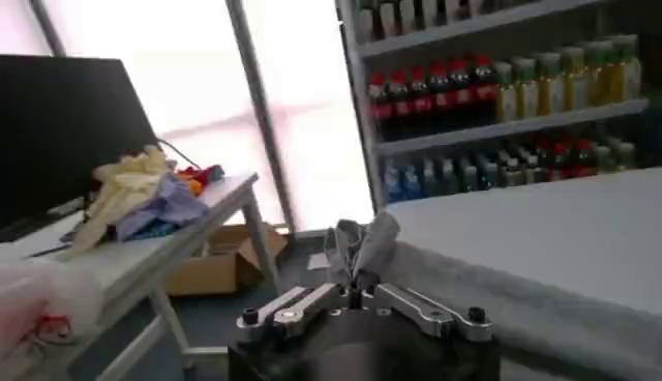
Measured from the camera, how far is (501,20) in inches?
42.90

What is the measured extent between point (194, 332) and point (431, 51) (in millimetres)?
1685

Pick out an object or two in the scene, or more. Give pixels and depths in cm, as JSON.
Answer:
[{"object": "side table", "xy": [155, 243], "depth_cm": 63.9}]

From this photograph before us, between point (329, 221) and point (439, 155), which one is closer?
point (439, 155)

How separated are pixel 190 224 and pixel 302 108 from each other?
136.5 centimetres

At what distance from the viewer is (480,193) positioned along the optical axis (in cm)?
52.2

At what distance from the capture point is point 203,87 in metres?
2.040

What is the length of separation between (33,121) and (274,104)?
1.357 m

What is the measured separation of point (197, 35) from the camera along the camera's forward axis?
1.935 meters

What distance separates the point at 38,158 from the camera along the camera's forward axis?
700 mm

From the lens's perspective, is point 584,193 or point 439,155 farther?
point 439,155

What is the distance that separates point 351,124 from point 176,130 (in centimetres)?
113.6

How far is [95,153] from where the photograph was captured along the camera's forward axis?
2.718ft

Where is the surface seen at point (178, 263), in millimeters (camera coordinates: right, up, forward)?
(-304, -136, 674)

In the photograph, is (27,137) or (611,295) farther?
(27,137)

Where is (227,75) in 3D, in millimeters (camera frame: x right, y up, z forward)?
(-612, 698, 1983)

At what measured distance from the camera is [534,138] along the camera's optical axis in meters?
1.354

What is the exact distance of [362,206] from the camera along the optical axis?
6.868 ft
